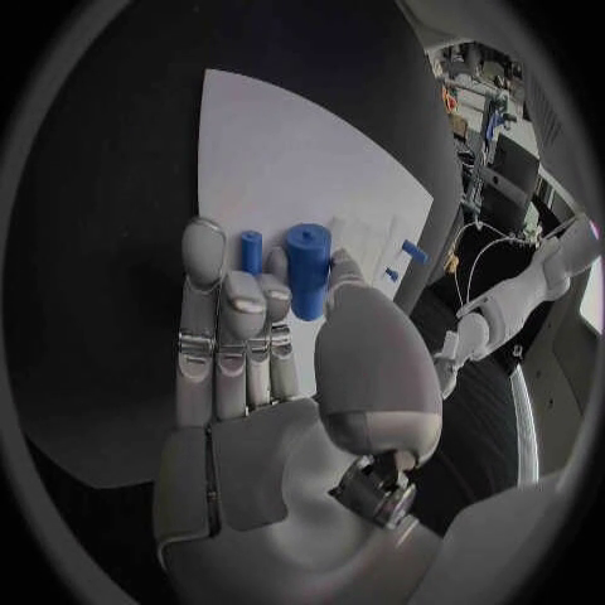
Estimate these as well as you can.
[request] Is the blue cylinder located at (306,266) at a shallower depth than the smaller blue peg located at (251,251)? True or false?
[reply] false
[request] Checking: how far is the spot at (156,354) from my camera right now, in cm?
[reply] 11.1cm
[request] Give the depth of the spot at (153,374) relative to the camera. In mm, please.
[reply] 117mm
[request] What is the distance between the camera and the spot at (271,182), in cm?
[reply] 10.0cm
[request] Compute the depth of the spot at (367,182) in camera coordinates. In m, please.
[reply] 0.143m
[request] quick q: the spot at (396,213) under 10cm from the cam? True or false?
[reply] false
